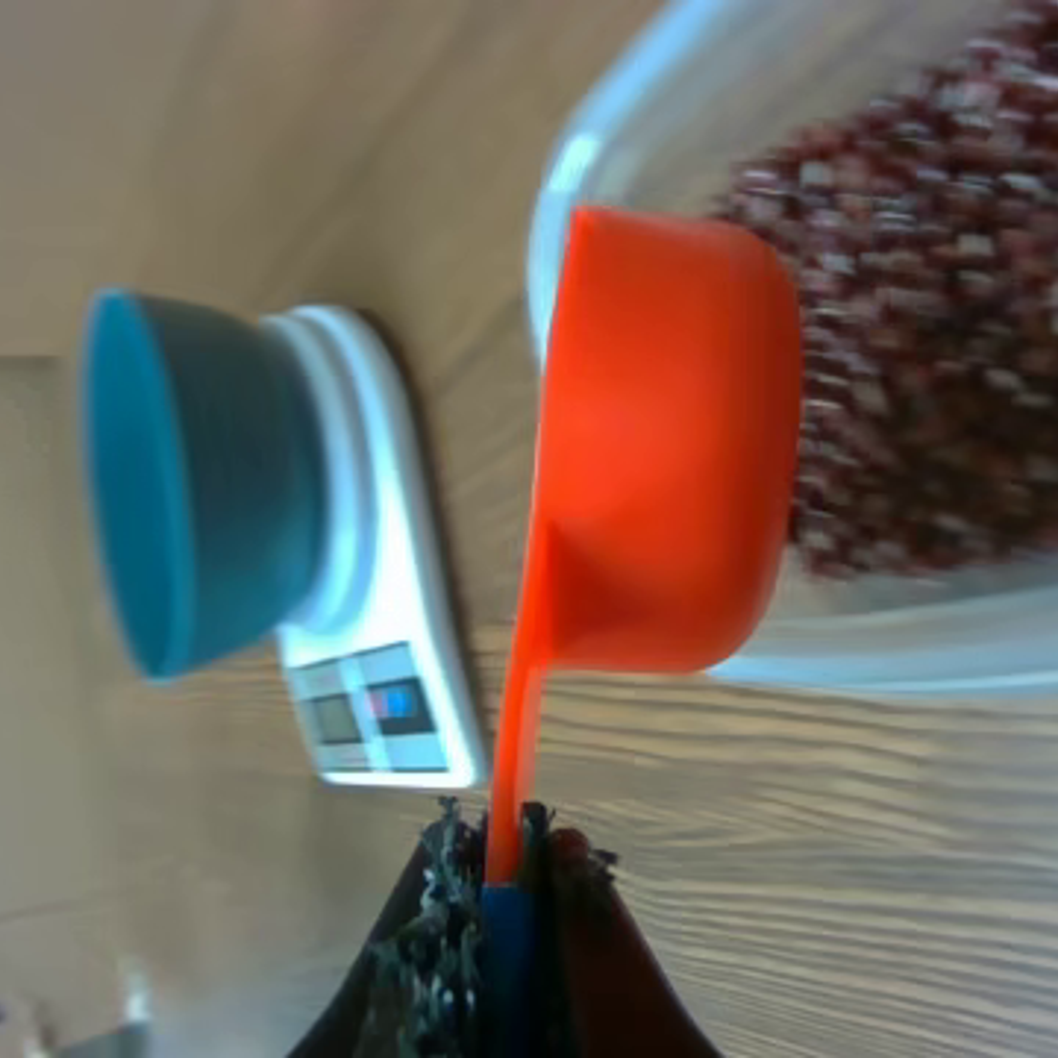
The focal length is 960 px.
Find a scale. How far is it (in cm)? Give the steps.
Location: (368, 633)
Edge pixels: (299, 310), (398, 785)
Size in pixels = sqrt((398 - 299)^2 + (785 - 310)^2) = 485 px
Real size: about 21.0 cm
Depth = focal length * real size / size in pixels = 960 * 21.0 / 485 = 41.6 cm
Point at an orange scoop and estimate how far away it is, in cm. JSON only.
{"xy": [674, 348], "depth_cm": 10.8}
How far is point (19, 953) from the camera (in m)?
1.045
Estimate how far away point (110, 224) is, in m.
0.789
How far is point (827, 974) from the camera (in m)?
0.252
